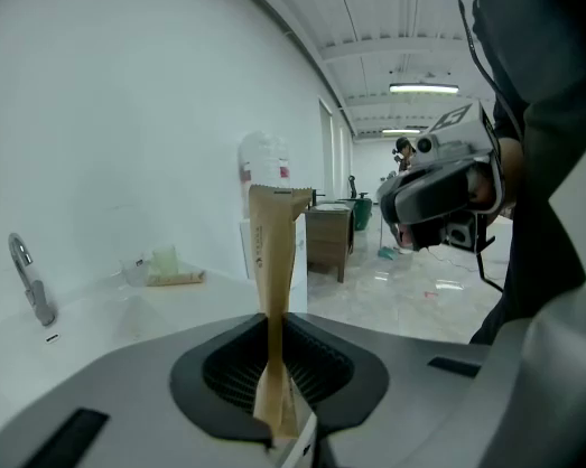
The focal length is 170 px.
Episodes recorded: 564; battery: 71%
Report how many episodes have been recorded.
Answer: 564 episodes have been recorded.
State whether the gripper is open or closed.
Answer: Closed on a packet
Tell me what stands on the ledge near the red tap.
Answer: The tap is silver, not red, and near it are clear and pale green cup-like items and a tan tube-shaped item.
300 centimeters: is pixel column 371, row 258 farther than that from the camera?
Answer: no
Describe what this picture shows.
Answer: A gripper holds a narrow tan paper packet beside a white sink with a chrome tap, while a person in dark clothes holds another gripper device on the right in a white-walled room.
